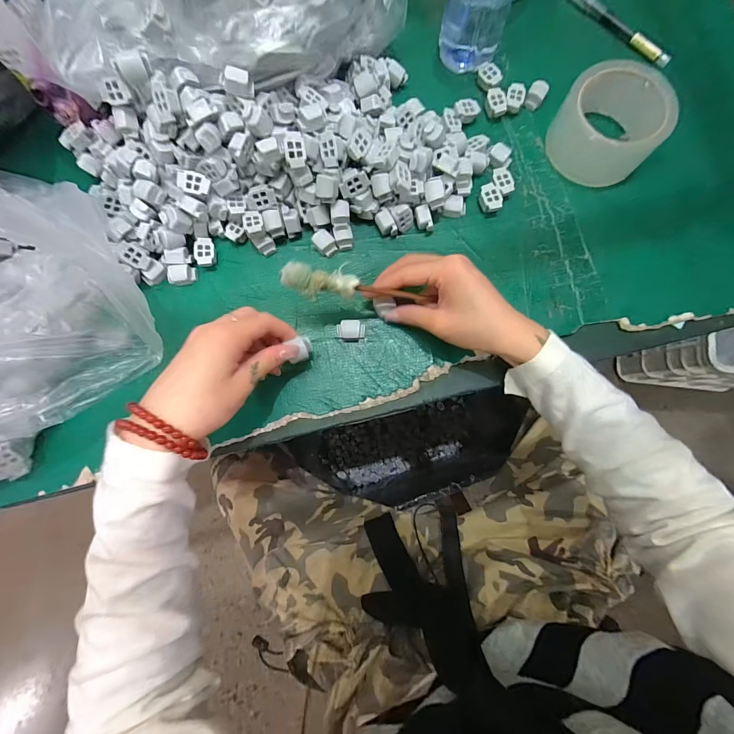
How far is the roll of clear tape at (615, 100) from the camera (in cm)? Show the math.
Edges: (557, 172), (658, 71)
True size: about 13.9 cm
Size in the image = sqrt((658 - 557)^2 + (172 - 71)^2) = 143 px
Focal length: about 350 px
Distance from the camera = focal length * true size / size in the image = 350 * 13.9 / 143 = 34.0 cm
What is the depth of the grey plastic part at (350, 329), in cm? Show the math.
Edges: (336, 330), (365, 330)
True size: about 2.7 cm
Size in the image = 365 - 336 = 29 px
Distance from the camera = focal length * true size / size in the image = 350 * 2.7 / 29 = 32.6 cm
